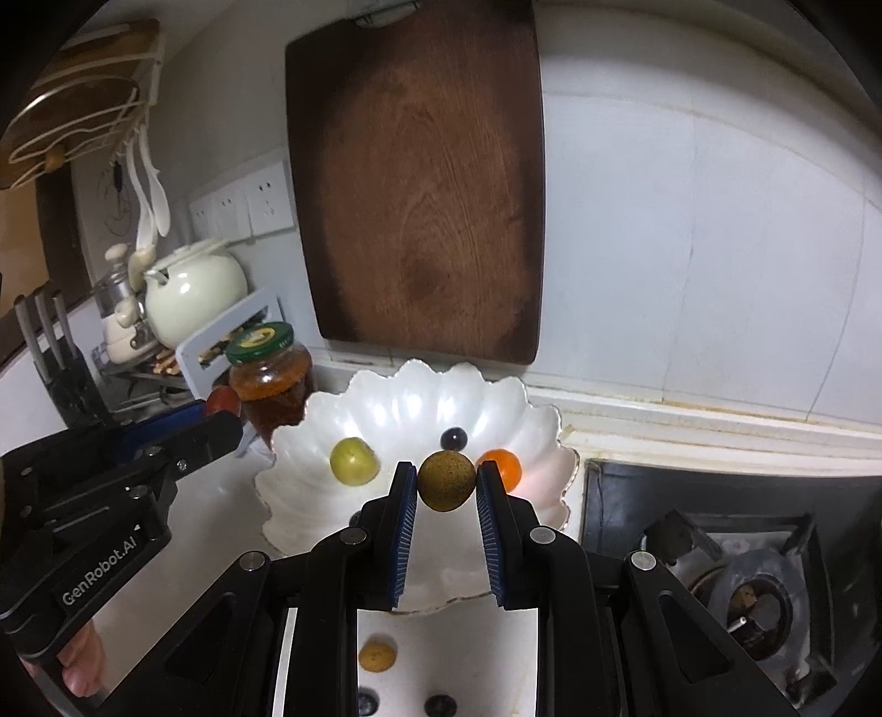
Any idea how wide the green fruit at pixel 354,461 is (inches)? Digits only. Answer: 2.0
Now determine: the brown speckled round fruit at pixel 447,481 or the dark grape, which is farther from the camera? Answer: dark grape
Which of the green fruit at pixel 354,461 and the small brown fruit at pixel 378,655 is at the greater distance from the camera? Answer: green fruit
